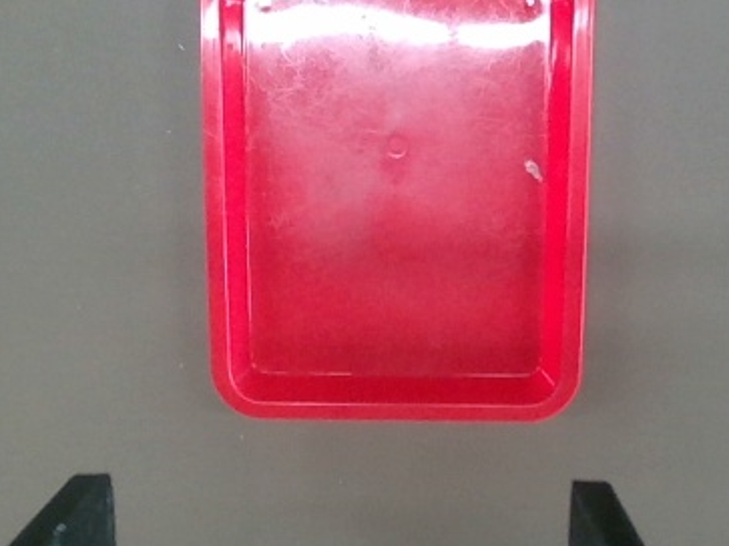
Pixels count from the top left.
To reach the tray at 398,89, the hand has to go right.
The up/down move of the end effector in its own frame that lines it up with the tray at 398,89 is 10 cm up.
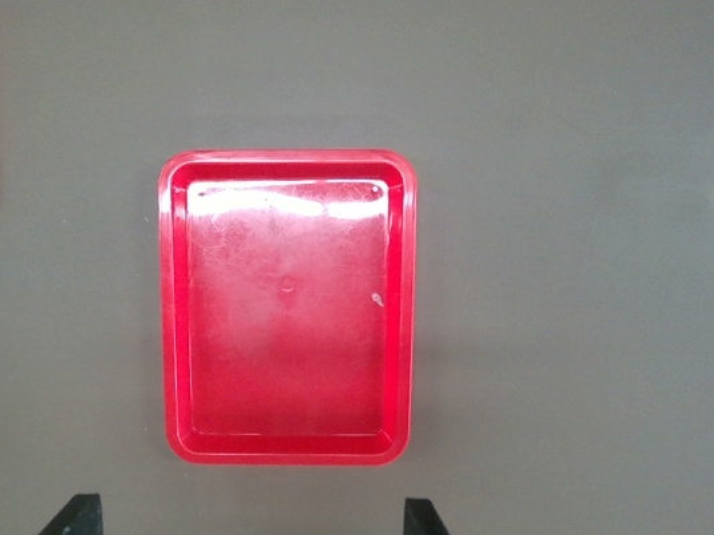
To reach the tray at 290,245, the hand has to go right.
The up/down move of the end effector in its own frame that lines it up with the tray at 290,245 is 10 cm up.
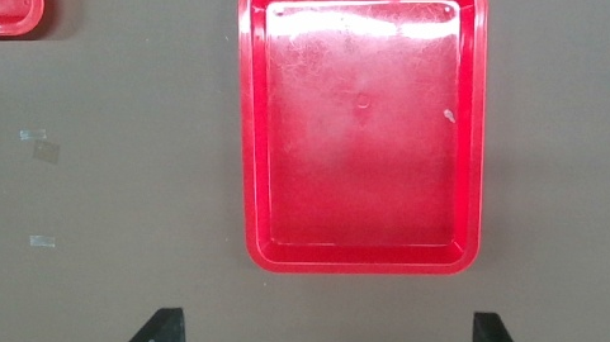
To reach the tray at 364,72, the hand has to go right.
The up/down move of the end effector in its own frame that lines it up with the tray at 364,72 is 9 cm up.
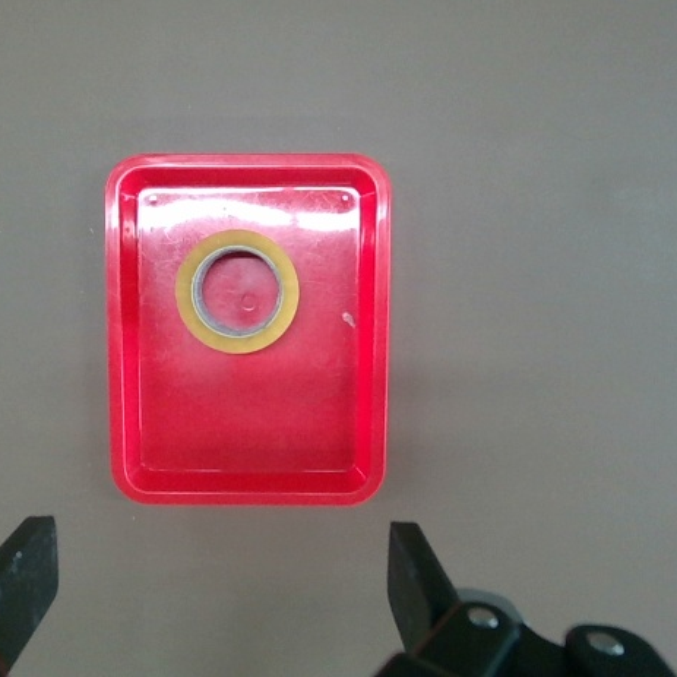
To reach the tape at 214,334, the hand has to go left.
The up/down move of the end effector in its own frame that lines it up with the tray at 247,261 is 8 cm up.
